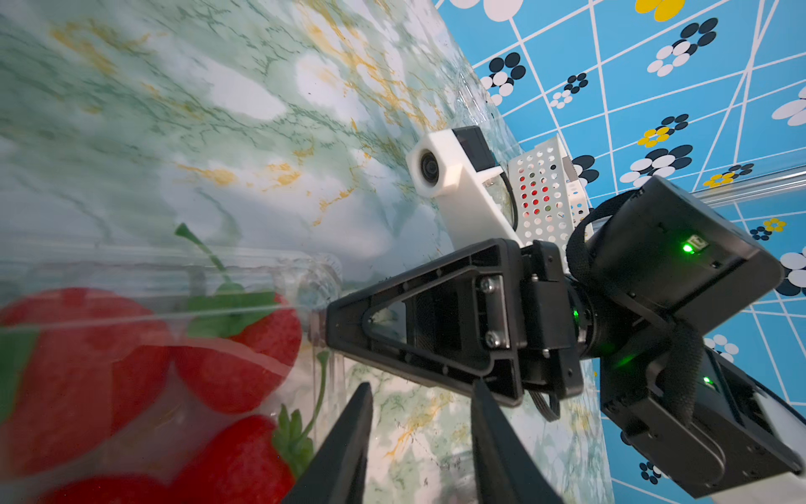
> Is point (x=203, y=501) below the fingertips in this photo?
yes
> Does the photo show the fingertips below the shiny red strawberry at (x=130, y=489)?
no
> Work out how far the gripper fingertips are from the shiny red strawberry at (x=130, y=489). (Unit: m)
0.09
